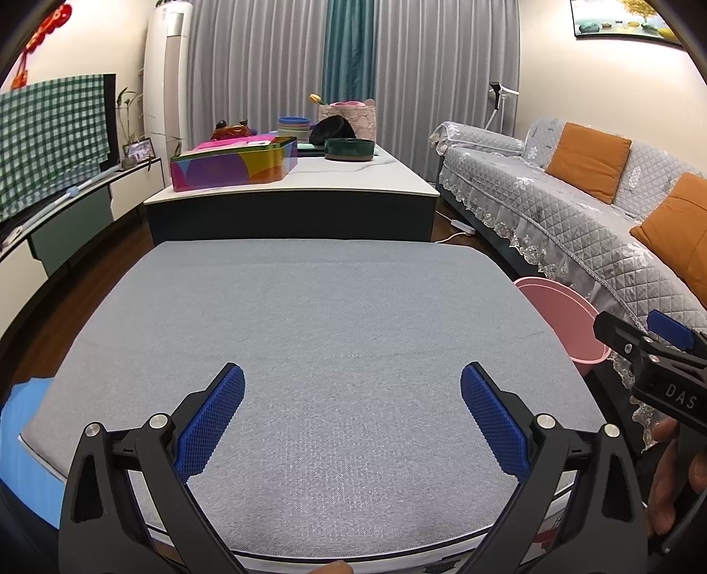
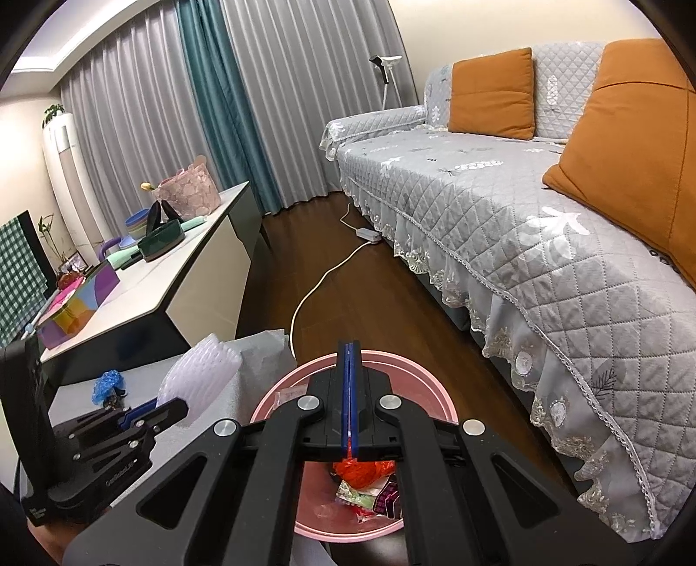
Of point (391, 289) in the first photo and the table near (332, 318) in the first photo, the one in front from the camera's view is the table near (332, 318) in the first photo.
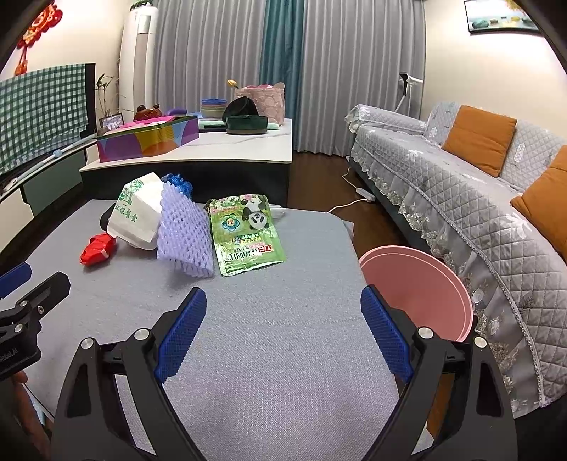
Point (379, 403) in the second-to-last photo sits 7.9 cm from the camera.
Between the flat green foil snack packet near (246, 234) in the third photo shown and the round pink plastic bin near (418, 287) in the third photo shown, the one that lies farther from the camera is the round pink plastic bin.
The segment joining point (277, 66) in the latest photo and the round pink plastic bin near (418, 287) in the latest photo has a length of 211.9 cm.
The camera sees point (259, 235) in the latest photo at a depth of 33.1 cm.
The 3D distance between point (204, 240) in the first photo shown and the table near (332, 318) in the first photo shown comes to 33.0 cm.
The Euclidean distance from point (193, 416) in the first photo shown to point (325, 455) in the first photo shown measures 15.5 cm.
